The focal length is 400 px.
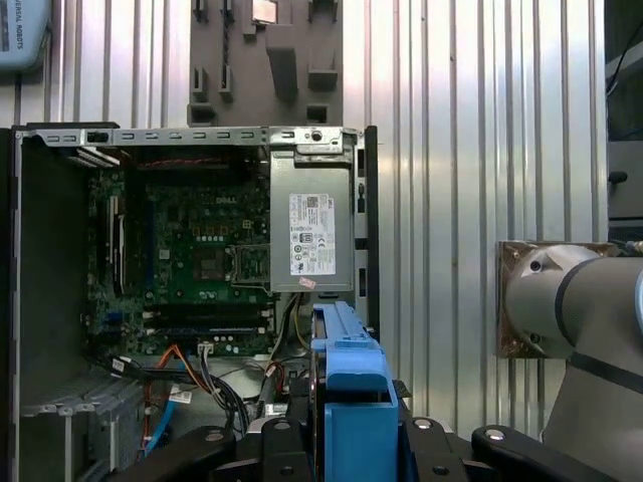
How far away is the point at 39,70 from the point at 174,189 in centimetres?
25.7

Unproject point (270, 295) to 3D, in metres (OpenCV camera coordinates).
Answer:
(-0.063, 0.065, 0.519)

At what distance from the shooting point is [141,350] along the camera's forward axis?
513 millimetres

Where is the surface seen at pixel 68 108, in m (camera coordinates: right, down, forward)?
(-0.344, -0.188, 0.542)

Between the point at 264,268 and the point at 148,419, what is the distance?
0.221 metres

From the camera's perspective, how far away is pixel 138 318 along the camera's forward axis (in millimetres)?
515

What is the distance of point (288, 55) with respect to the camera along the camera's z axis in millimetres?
417

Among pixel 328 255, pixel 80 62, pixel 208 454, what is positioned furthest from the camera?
pixel 80 62

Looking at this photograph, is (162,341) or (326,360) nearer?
(326,360)

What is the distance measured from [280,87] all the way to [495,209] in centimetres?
33.4

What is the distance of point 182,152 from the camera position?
380 mm

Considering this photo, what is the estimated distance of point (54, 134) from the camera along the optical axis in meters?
0.364

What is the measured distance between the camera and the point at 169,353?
0.482 metres

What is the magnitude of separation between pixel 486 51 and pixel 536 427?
0.528m

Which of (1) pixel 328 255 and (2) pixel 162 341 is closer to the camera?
(1) pixel 328 255

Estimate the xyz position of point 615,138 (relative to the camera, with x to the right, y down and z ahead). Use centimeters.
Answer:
(106.7, -38.8, 141.9)

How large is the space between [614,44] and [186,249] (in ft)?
5.030

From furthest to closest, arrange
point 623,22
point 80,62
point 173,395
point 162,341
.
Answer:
1. point 623,22
2. point 80,62
3. point 162,341
4. point 173,395

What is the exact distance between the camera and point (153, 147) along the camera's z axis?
370mm

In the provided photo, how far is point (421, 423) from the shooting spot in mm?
116

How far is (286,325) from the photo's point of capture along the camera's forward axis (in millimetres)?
521

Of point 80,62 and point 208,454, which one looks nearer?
point 208,454

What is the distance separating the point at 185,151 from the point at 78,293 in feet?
0.836
